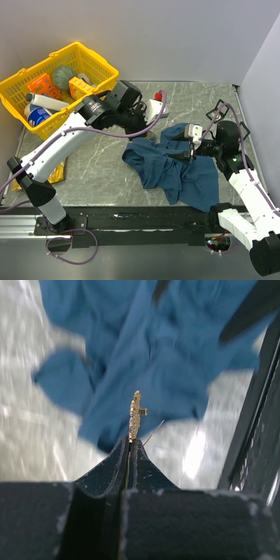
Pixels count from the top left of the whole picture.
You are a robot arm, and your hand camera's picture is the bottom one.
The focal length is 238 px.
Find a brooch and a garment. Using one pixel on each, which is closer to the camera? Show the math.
Brooch: pixel (135, 417), depth ≈ 14.2 cm
Garment: pixel (149, 348), depth ≈ 31.2 cm
Depths: 14.2 < 31.2
Closer: brooch
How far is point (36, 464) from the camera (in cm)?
44.9
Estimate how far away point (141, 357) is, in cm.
31.6
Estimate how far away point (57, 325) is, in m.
0.412
